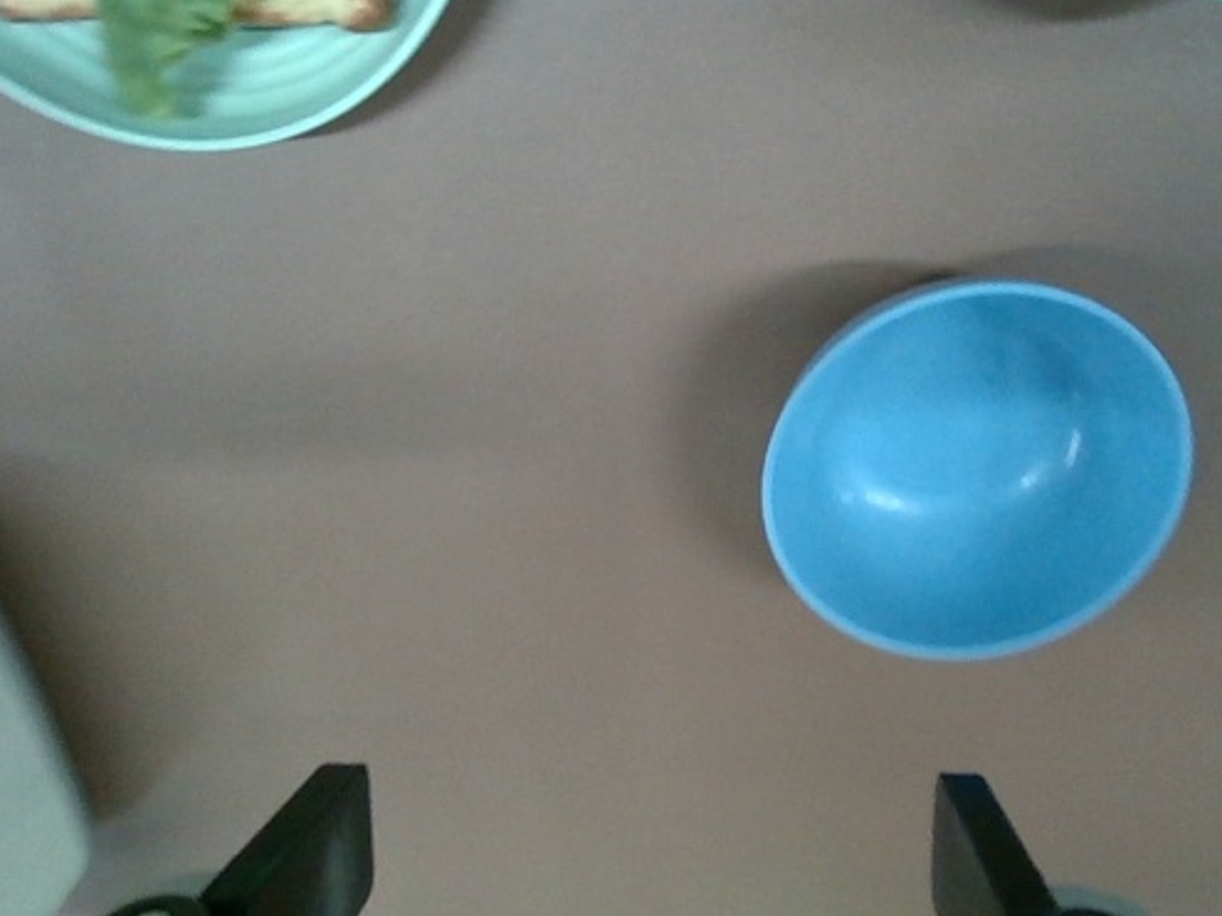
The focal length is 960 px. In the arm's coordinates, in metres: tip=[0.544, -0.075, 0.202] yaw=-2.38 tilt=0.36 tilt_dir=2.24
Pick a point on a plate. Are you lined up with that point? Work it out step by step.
Plate: pixel (265, 87)
Where the gripper would land: (704, 385)
Gap right in the picture ≈ -0.135 m
Gap up in the picture ≈ 0.105 m
Picture right, in the arm's axes = (cos(yaw), sin(yaw)) = (cos(-2.38), sin(-2.38)) = (-0.724, -0.690)
Picture up, in the arm's axes = (-sin(yaw), cos(yaw)) = (0.690, -0.724)
Move = gap right * picture right + gap up * picture up = -0.135 * (-0.724, -0.690) + 0.105 * (0.690, -0.724) = (0.170, 0.017) m
Target = tip + move = (0.544, -0.075) + (0.170, 0.017) = (0.714, -0.058) m
Length of the move = sqrt(0.170^2 + 0.017^2) = 0.171 m
Lined up (within 0.02 m)? 0.171 >= 0.02, so no
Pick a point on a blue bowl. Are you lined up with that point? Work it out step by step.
Blue bowl: pixel (983, 450)
Where the gripper would land: (704, 385)
Gap right in the picture ≈ 0.101 m
Gap up in the picture ≈ -0.020 m
Picture right, in the arm's axes = (cos(yaw), sin(yaw)) = (cos(-2.38), sin(-2.38)) = (-0.724, -0.690)
Picture up, in the arm's axes = (-sin(yaw), cos(yaw)) = (0.690, -0.724)
Move = gap right * picture right + gap up * picture up = 0.101 * (-0.724, -0.690) + (-0.020) * (0.690, -0.724) = (-0.087, -0.055) m
Target = tip + move = (0.544, -0.075) + (-0.087, -0.055) = (0.457, -0.130) m
Length of the move = sqrt((-0.087)^2 + (-0.055)^2) = 0.103 m
Lined up (within 0.02 m)? 0.103 >= 0.02, so no
